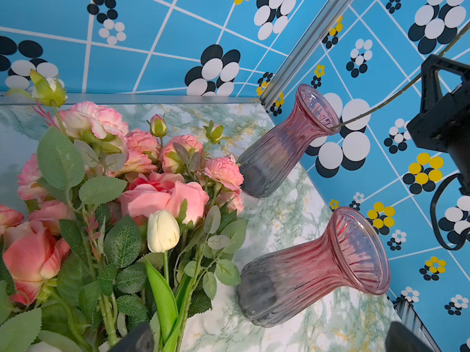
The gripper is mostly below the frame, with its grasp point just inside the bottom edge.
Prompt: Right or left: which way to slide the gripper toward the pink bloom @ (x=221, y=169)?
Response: left

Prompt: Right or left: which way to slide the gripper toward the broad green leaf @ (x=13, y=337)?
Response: left

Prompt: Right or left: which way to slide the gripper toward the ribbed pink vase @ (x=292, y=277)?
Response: right

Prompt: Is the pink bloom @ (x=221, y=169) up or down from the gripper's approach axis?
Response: down

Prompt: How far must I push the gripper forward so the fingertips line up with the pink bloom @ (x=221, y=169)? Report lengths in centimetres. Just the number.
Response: 28.3

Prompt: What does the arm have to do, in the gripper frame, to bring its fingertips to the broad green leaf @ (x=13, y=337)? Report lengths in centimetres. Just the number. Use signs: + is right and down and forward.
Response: [-21.9, 10.5, 7.2]

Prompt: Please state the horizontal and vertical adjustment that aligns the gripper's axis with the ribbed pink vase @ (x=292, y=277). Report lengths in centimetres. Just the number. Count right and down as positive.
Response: [3.6, 13.3]

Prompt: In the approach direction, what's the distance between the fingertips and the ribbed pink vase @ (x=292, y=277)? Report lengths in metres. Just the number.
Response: 0.170

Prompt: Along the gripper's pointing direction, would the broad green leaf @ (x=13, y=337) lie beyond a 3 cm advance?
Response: Yes

